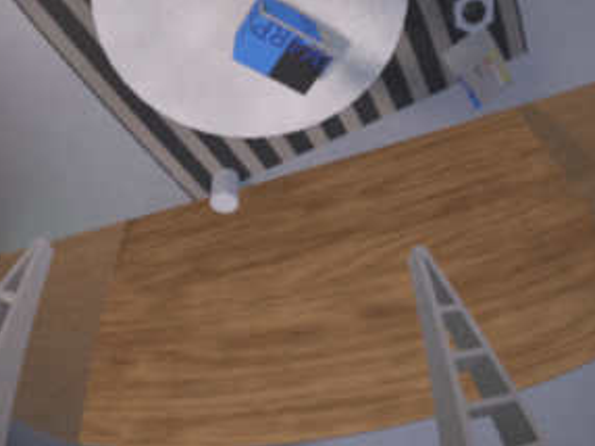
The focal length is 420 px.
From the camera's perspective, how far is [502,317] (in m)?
0.585

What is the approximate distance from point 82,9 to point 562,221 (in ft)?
2.504

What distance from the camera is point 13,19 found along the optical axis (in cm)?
29.1

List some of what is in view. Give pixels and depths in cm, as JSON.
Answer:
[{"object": "box", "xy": [283, 44], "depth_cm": 29.1}, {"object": "cylinder", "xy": [225, 190], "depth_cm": 42.6}, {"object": "card", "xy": [479, 67], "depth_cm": 37.5}, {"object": "nut", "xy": [479, 11], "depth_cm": 32.2}]

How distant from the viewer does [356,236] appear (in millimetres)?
774

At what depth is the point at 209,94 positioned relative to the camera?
0.368 m

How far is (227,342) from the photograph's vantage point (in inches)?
28.00

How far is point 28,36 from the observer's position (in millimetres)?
306

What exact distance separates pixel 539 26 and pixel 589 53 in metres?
0.089

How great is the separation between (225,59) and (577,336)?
23.76 inches

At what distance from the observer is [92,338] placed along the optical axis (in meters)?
2.088

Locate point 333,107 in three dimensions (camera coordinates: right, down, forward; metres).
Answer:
(0.035, -0.108, 0.384)

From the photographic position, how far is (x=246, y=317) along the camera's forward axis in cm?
73.4

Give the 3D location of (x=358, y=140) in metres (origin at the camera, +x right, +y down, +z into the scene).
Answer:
(0.066, -0.086, 0.436)
